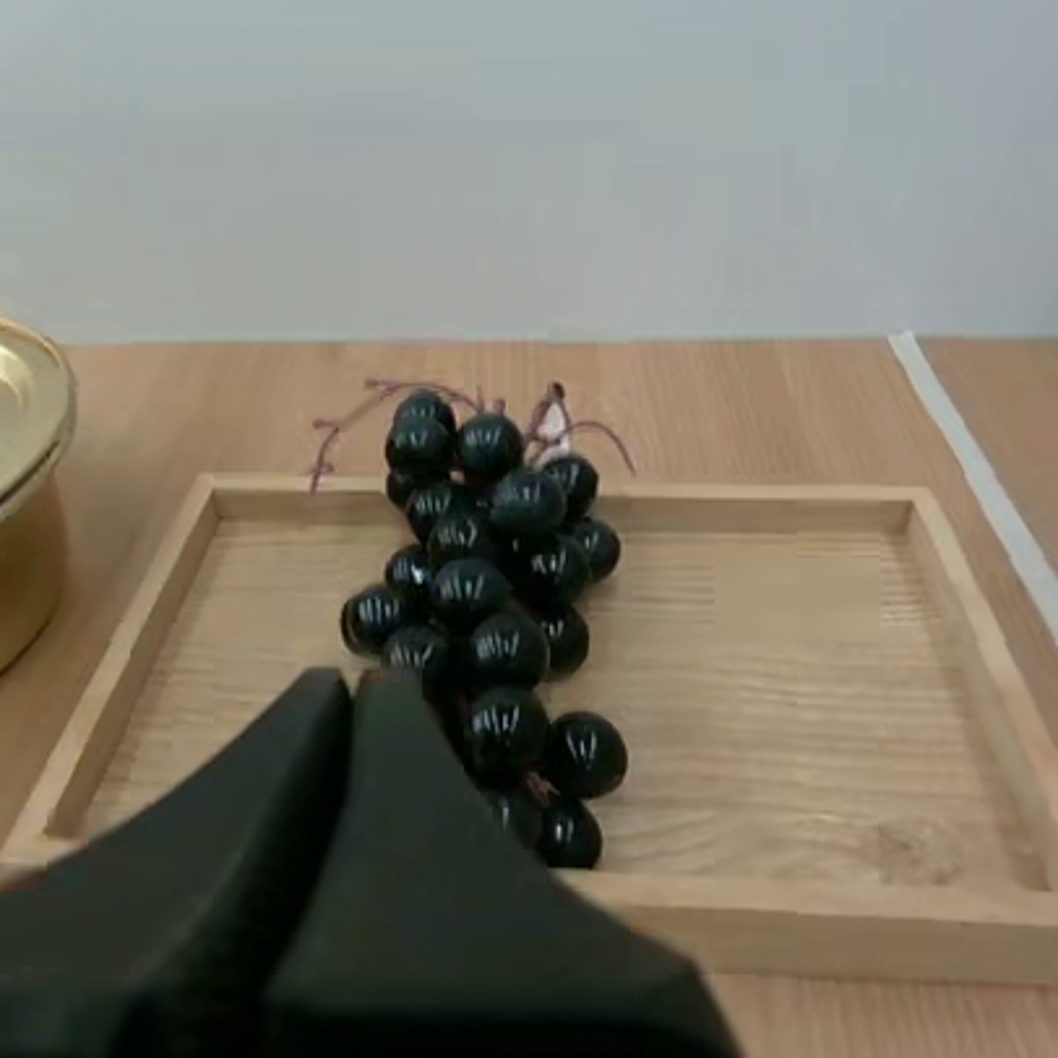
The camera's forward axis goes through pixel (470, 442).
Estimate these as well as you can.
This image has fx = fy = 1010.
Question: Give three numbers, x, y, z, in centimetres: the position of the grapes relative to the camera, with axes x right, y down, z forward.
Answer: (0.4, 4.2, 26.4)

